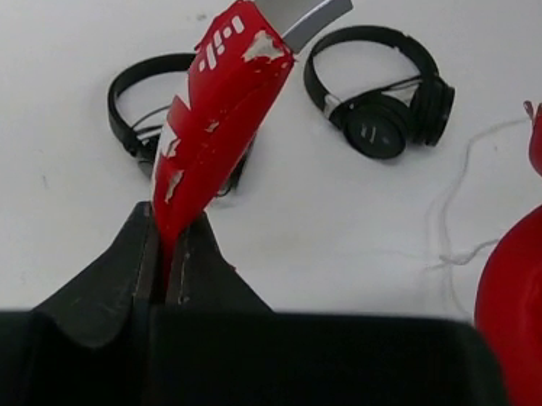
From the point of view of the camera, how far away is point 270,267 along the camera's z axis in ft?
1.788

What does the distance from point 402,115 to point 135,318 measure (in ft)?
1.718

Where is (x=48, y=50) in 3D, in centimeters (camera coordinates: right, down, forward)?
(-23.8, -16.3, 57.5)

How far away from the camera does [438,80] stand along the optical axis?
611mm

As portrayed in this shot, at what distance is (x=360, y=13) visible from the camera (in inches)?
27.58

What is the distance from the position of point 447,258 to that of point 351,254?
0.325 feet

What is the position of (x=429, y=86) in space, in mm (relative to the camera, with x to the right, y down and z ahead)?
(161, -120, 598)

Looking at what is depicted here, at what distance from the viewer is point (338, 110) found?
594 millimetres

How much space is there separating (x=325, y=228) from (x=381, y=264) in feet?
0.208

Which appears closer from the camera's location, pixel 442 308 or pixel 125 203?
pixel 125 203

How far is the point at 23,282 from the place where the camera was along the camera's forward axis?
0.482 metres

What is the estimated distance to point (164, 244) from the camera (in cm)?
11.5

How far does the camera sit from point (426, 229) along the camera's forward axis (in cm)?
60.2

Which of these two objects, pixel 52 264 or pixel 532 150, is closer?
pixel 532 150

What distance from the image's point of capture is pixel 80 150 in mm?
541

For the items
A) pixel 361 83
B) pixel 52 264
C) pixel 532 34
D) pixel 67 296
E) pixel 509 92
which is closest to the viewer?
pixel 67 296

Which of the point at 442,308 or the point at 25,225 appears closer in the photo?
the point at 25,225

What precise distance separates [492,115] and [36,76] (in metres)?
0.512

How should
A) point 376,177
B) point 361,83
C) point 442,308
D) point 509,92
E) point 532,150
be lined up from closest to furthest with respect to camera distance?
1. point 532,150
2. point 442,308
3. point 376,177
4. point 361,83
5. point 509,92

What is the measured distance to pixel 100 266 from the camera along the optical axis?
3.91 inches

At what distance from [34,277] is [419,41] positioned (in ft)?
1.695

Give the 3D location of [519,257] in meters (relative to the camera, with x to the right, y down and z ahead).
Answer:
(0.078, 0.017, 0.193)

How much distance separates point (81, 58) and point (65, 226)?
0.191 metres
